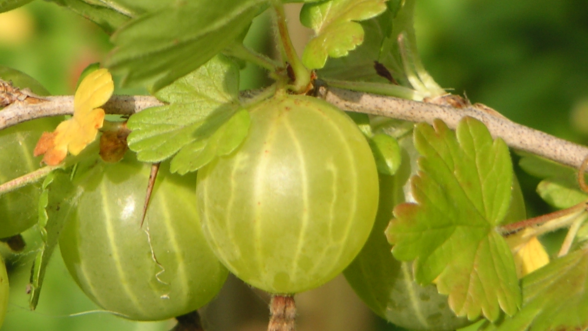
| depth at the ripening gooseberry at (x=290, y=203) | 12 cm |
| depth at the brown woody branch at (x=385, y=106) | 14 cm |
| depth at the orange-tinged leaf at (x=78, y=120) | 13 cm |
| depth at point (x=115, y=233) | 13 cm |
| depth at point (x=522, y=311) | 13 cm |
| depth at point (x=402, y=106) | 14 cm |
